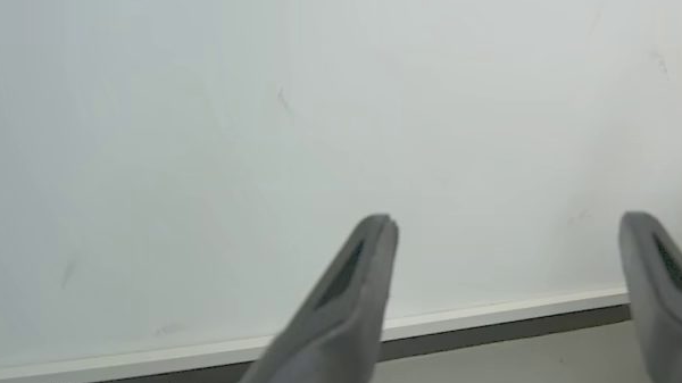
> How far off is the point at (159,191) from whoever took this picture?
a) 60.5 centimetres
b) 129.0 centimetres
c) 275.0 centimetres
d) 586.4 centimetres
a) 60.5 centimetres
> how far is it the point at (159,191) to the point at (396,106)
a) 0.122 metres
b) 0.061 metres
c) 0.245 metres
c) 0.245 metres
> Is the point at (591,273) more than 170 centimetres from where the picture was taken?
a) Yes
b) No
b) No
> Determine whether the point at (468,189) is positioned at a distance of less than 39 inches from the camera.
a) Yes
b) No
a) Yes
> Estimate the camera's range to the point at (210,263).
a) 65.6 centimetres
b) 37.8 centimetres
a) 65.6 centimetres
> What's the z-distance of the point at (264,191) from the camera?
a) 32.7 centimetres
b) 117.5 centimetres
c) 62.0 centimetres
c) 62.0 centimetres
